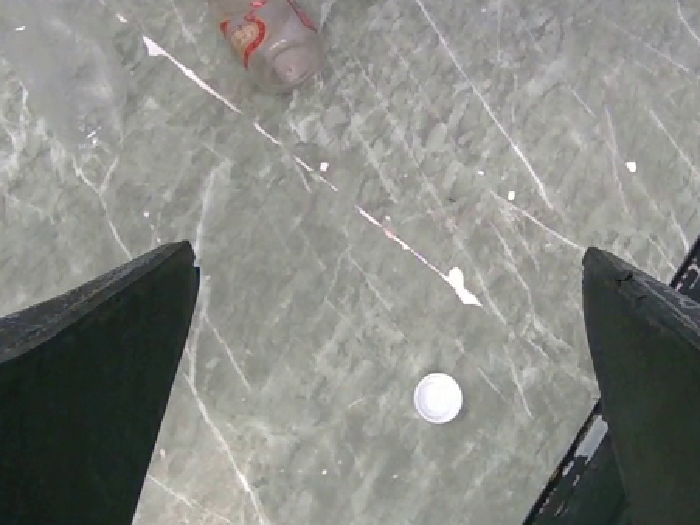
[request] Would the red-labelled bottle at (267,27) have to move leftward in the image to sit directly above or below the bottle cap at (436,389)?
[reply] no
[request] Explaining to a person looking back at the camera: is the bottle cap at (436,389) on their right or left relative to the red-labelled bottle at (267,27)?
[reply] left
